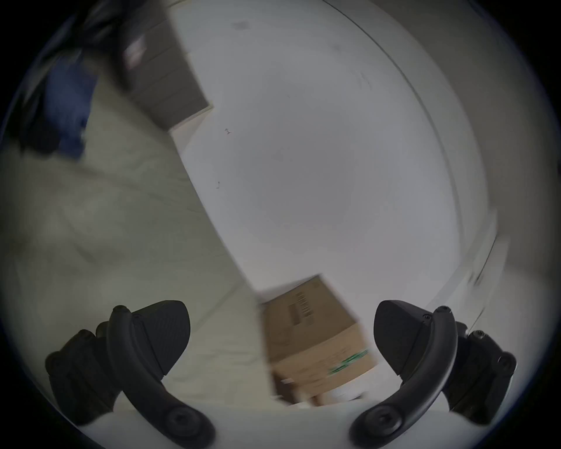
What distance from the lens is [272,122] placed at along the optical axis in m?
1.04

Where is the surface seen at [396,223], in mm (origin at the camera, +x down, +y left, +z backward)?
(-9, -982, -1180)

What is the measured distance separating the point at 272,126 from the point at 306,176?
438 millimetres

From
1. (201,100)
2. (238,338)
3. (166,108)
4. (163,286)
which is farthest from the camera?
(201,100)

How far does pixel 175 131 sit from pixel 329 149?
117.7cm

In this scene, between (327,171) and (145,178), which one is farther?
(327,171)

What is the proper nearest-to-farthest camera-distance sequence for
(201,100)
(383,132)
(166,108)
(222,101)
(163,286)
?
(163,286)
(166,108)
(201,100)
(222,101)
(383,132)

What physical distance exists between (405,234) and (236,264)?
138.9cm

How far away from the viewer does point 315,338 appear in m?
0.67

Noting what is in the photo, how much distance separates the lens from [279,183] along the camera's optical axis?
43.38 inches

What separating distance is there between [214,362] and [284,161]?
1.12 metres

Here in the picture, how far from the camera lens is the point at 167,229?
0.51 metres

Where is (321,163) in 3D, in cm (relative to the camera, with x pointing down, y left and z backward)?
(-43.0, -28.8, -110.0)

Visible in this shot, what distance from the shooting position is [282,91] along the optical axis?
1.01 meters

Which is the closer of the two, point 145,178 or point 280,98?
point 145,178

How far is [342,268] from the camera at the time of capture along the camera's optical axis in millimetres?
1208

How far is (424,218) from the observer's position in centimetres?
119.1

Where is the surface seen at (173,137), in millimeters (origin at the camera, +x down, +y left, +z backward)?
(-670, 820, -989)

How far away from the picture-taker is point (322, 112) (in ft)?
3.44

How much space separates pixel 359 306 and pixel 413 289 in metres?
0.69

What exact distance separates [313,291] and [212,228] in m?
0.77

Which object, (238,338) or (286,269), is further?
(286,269)

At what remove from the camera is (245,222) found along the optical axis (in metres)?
1.12
